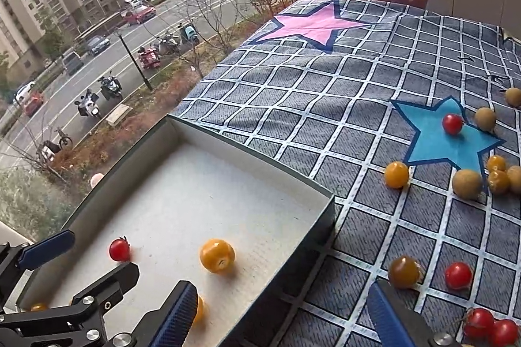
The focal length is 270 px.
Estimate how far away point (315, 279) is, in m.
0.181
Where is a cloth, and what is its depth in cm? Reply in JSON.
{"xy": [376, 89], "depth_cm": 26.8}
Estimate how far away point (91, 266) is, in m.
0.216
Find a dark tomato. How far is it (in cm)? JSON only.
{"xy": [404, 271], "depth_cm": 15.6}
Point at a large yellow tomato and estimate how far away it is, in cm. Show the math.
Position in the image: (217, 255)
Edges: (198, 253), (235, 259)
Apparent size = √((235 − 198)² + (259 − 253)²) = 37 px
True size ≈ 2.6 cm
Distance = focal length × true size ÷ apparent size = 270 × 2.6 ÷ 37 = 19.0 cm
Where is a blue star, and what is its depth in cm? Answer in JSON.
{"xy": [443, 142], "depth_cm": 21.7}
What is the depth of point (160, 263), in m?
0.205
